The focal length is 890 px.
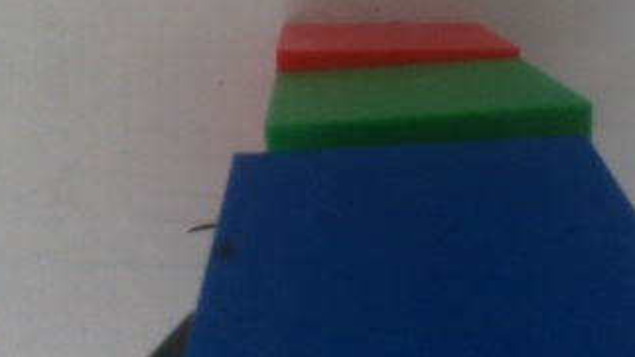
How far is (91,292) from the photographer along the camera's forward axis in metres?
0.237

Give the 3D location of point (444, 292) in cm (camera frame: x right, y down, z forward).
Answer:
(1.5, 1.4, 10.8)

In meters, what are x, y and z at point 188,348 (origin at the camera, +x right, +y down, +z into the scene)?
(-0.013, 0.018, 0.097)

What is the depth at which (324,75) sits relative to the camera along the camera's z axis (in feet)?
0.643

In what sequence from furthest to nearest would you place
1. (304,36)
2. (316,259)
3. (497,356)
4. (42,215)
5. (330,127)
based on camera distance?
(42,215)
(304,36)
(330,127)
(316,259)
(497,356)

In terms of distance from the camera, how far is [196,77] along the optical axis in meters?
0.223

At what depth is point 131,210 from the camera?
23.1cm

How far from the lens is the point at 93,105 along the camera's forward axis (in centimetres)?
22.5

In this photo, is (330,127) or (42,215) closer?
(330,127)

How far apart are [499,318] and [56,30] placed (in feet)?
0.502

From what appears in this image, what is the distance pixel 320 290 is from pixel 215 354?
0.018 m

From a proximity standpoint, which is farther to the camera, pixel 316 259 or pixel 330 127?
pixel 330 127

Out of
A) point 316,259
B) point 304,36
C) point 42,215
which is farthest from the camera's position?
point 42,215

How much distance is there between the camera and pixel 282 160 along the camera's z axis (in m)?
0.153

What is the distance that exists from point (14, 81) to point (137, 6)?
0.034m

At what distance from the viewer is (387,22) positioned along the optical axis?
0.219 m

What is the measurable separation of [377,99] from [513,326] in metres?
0.085

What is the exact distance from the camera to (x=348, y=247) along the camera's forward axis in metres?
0.120

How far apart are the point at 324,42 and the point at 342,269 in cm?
10.2

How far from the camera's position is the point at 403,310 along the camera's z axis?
10.4 cm

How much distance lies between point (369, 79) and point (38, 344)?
11.4cm

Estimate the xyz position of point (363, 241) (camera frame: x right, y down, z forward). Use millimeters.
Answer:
(6, 9, 121)

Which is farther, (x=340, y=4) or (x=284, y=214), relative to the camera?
(x=340, y=4)
